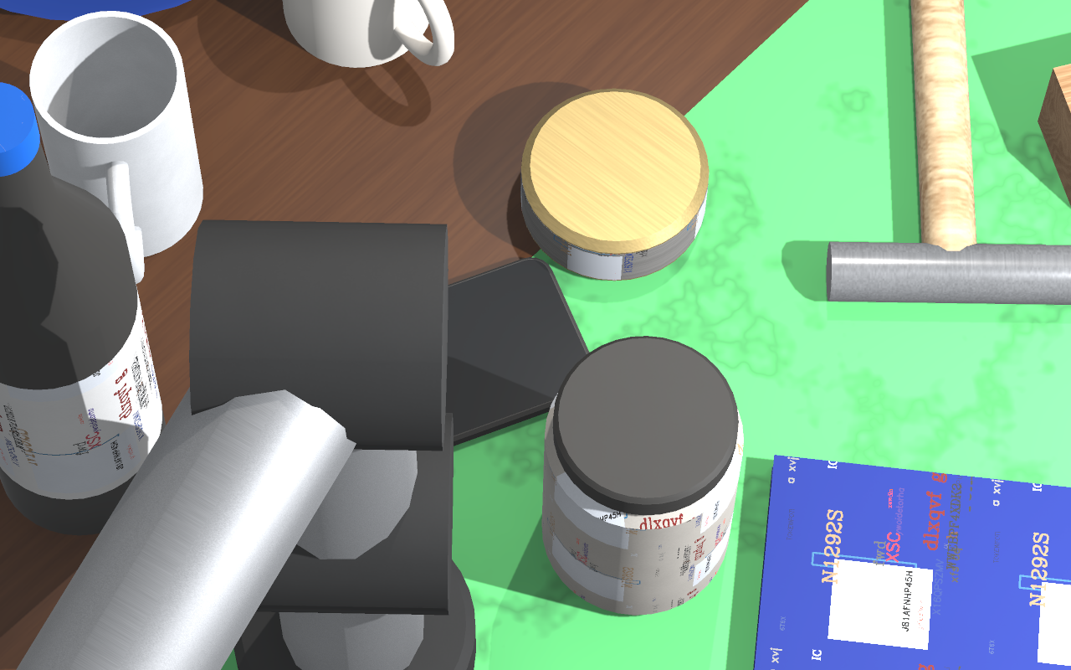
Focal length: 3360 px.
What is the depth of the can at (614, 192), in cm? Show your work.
Real span ≈ 8.8 cm
Edges: (614, 89), (614, 280)
Apparent span = 280 − 89 = 191 px
Distance = focal length × real span / apparent span = 3360 × 8.8 / 191 = 154.8 cm
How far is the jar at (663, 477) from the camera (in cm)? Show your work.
Real span ≈ 7.9 cm
Edges: (543, 464), (736, 486)
Apparent span = √((736 − 543)² + (486 − 464)²) = 194 px
Distance = focal length × real span / apparent span = 3360 × 7.9 / 194 = 136.8 cm
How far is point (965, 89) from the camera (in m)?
1.551
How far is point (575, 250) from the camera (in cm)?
150.6
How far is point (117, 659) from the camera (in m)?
1.117
